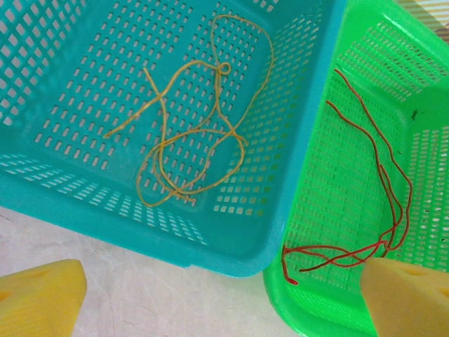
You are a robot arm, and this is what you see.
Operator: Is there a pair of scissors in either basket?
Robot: no
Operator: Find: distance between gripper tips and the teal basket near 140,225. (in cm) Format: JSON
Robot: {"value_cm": 10.2}
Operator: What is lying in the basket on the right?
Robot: a red string
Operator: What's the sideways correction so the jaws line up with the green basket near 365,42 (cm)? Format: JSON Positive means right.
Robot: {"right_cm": 18.9}
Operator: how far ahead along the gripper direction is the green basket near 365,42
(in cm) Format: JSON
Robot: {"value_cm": 32.4}
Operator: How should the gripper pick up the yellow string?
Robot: pinch one strand and lift gently
